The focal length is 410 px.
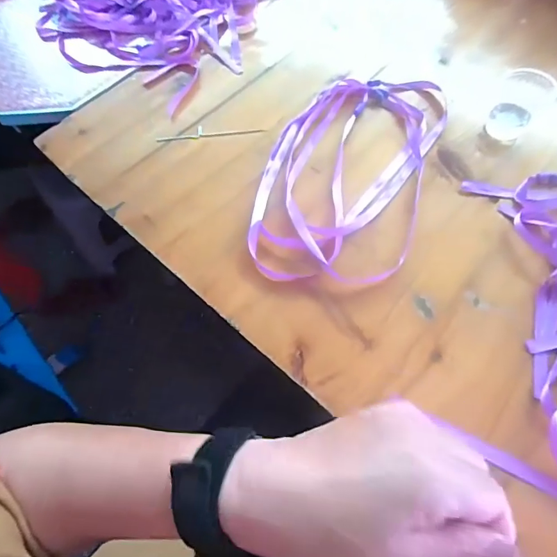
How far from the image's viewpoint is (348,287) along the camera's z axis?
36.3 centimetres

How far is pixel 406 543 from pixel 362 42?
55.8 cm

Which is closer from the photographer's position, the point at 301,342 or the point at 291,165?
the point at 301,342

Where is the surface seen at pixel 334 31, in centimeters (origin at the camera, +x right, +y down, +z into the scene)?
(7.7, -34.1, 54.9)

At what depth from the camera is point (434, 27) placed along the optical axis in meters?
0.550

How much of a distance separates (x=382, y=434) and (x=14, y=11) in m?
0.751

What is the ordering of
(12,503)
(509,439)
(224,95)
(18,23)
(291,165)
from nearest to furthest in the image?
(12,503)
(509,439)
(291,165)
(224,95)
(18,23)

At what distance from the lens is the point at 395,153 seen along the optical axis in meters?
0.434

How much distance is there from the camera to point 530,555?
1.014 feet

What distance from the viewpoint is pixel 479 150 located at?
437 millimetres

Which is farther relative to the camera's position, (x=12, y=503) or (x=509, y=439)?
(x=509, y=439)

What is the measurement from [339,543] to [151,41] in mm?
579

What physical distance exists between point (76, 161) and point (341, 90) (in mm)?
307

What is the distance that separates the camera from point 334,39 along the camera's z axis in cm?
53.9

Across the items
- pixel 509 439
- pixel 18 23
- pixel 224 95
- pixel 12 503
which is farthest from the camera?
pixel 18 23

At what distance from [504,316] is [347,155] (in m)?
0.209

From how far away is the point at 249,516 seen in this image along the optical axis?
0.197 meters

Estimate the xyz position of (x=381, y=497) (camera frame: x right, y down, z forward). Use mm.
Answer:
(45, 97, 195)

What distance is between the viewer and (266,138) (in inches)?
17.45

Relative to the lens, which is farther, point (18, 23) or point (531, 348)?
point (18, 23)

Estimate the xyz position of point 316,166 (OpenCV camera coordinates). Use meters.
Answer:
(0.039, -0.116, 0.422)

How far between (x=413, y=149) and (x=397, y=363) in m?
0.227

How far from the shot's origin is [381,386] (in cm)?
32.8
